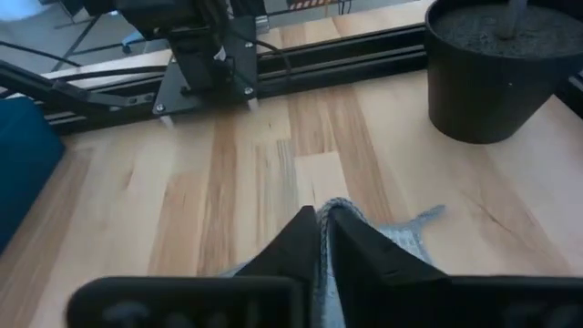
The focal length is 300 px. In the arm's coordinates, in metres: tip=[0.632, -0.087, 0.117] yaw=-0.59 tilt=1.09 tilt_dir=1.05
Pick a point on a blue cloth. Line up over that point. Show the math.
Blue cloth: pixel (31, 145)
Spot straight below the gripper: (330, 312)
Gap right in the picture ≈ -0.300 m
Gap up in the picture ≈ 0.162 m
Picture right, in the arm's axes = (cos(yaw), sin(yaw)) = (cos(-0.59), sin(-0.59)) = (0.831, -0.556)
Picture up, in the arm's axes = (-sin(yaw), cos(yaw)) = (0.556, 0.831)
Move = gap right * picture right + gap up * picture up = -0.300 * (0.831, -0.556) + 0.162 * (0.556, 0.831) = (-0.159, 0.301) m
New position = tip + move = (0.632, -0.087) + (-0.159, 0.301) = (0.473, 0.214) m
Distance to move = sqrt((-0.159)^2 + 0.301^2) = 0.340 m
Lined up to begin with (within 0.02 m)? 0.340 >= 0.02, so no
